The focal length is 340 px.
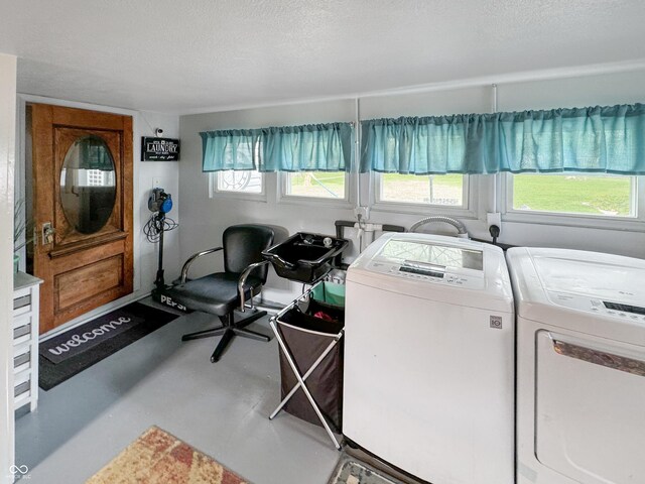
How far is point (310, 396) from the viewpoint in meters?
1.89

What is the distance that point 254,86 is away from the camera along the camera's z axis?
235 cm

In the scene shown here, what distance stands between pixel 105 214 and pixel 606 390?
148 inches

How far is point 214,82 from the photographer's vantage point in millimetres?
2232

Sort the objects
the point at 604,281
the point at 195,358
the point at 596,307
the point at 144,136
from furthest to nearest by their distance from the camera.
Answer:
1. the point at 144,136
2. the point at 195,358
3. the point at 604,281
4. the point at 596,307

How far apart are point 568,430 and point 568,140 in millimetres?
1646

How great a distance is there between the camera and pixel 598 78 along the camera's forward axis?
78.8 inches

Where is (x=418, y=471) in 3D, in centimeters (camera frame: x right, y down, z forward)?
(44, 106, 156)

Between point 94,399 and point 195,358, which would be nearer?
point 94,399

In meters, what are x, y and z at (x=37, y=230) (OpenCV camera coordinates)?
(-2.24, -0.09, 2.66)

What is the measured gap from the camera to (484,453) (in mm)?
1408

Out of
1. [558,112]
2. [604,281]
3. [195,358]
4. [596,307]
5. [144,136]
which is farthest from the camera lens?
[144,136]

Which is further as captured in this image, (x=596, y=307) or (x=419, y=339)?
(x=419, y=339)

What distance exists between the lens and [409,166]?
8.26 ft

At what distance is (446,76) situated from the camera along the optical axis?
2.10m

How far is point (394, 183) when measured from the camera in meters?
2.76

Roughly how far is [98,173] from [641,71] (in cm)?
406

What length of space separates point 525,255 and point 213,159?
2879 millimetres

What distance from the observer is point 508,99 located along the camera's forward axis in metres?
2.24

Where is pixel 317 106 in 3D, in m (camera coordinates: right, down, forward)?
(-0.04, -1.17, 2.93)

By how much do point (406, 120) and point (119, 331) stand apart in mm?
2971

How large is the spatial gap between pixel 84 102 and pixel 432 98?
2.89 meters

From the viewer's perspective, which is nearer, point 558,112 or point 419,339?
point 419,339
